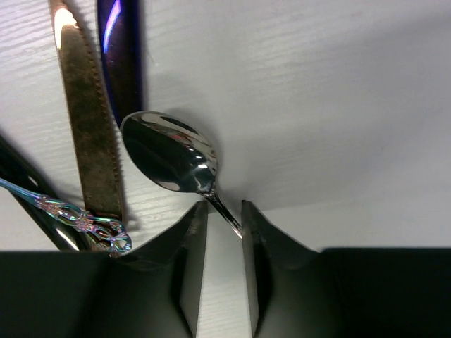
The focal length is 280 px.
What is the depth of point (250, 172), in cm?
14.1
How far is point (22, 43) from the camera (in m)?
0.117
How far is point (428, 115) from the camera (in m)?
0.131
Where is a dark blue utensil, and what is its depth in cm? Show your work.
Position in the image: (120, 57)
Edges: (102, 63), (140, 61)
Apparent span = √((140 − 102)² + (63 − 61)²) = 38 px
Real span ≈ 1.6 cm
Distance from the camera = focal length × real span / apparent span = 280 × 1.6 / 38 = 11.8 cm
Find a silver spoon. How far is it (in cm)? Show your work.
Position in the image: (170, 158)
Edges: (174, 191), (206, 139)
Apparent span = √((206 − 174)² + (191 − 139)²) = 61 px
Real span ≈ 2.8 cm
Distance from the camera = focal length × real span / apparent span = 280 × 2.8 / 61 = 12.9 cm
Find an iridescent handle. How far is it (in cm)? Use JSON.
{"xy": [85, 222], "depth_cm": 14.1}
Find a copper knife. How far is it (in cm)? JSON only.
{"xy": [88, 141], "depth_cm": 13.1}
